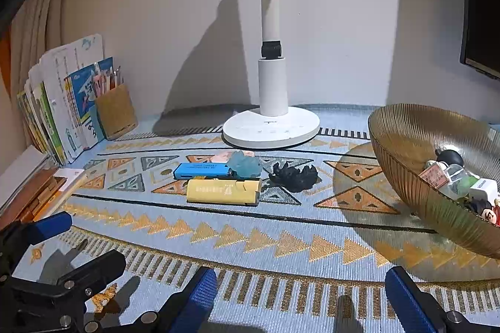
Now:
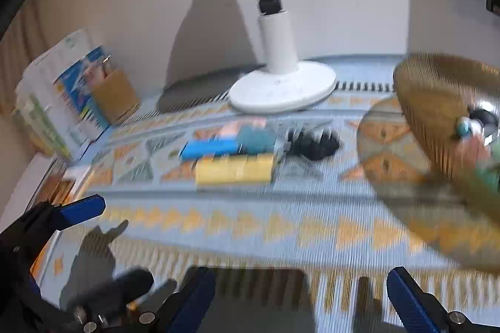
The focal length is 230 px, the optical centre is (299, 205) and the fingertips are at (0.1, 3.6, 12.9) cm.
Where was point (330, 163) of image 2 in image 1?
[308, 193]
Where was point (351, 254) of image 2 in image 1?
[322, 266]
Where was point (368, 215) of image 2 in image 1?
[340, 235]
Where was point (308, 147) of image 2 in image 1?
[289, 179]
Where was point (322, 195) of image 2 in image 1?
[299, 217]
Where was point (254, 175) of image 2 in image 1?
[241, 196]
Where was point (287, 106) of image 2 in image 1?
[274, 144]
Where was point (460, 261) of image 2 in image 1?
[424, 277]
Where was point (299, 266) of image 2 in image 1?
[275, 273]
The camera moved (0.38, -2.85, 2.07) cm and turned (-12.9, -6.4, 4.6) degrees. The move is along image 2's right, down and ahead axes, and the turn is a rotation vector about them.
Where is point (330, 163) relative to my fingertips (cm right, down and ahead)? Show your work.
In image 1: (308, 193)
Lens distortion: small
With the camera's turn undone = (308, 193) rotated by (12.9, 6.4, -4.6) degrees = (332, 137)
Shift in y = 137 - 163 = -26 px
Pixels from centre = 137 - 205 = -68 px
Depth = (focal length * move down - pixels from centre * move ahead) / shift = (230 * (-2.85) - (-68) * 2.07) / (-26) = (-655.5 - (-140.76)) / (-26) = -514.74 / (-26) = 19.8 cm
Right of the camera ~ 2.8 cm
Down from the camera ~ -3.7 cm
From the fingertips = (right, down, depth) - fingertips = (2.8, -3.7, 19.8) - (0.1, 3.6, 12.9) = (2.7, -7.3, 6.9) cm
Would the fingertips close on that exact spot? no
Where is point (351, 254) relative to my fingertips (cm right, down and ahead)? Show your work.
In image 1: (322, 266)
Lens distortion: small
With the camera's turn undone = (322, 266) rotated by (12.9, 6.4, -4.6) degrees = (350, 210)
Shift in y = 210 - 254 = -44 px
Pixels from centre = 210 - 205 = 5 px
Depth = (focal length * move down - pixels from centre * move ahead) / shift = (230 * (-2.85) - 5 * 2.07) / (-44) = (-655.5 - 10.35) / (-44) = -665.85 / (-44) = 15.1 cm
Right of the camera = (x - centre x) * depth / focal length = (351 - 299) * 15.1 / 230 = 3.4 cm
Down from the camera = (y - centre y) * depth / focal length = (254 - 205) * 15.1 / 230 = 3.2 cm
From the fingertips = (right, down, depth) - fingertips = (3.4, 3.2, 15.1) - (0.1, 3.6, 12.9) = (3.3, -0.4, 2.2) cm
Would the fingertips close on that exact spot? no
